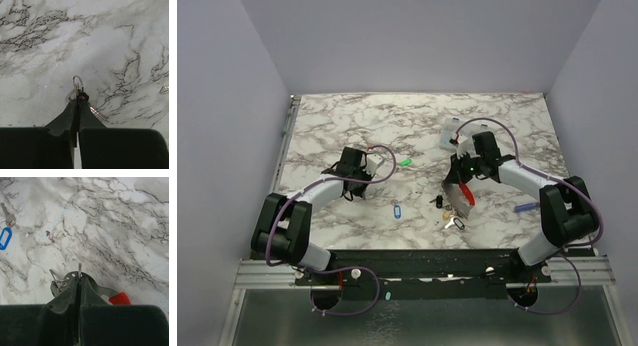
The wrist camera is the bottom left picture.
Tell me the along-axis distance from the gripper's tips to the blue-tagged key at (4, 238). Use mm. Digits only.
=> 126
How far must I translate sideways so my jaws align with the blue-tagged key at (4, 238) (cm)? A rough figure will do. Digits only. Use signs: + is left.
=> 15
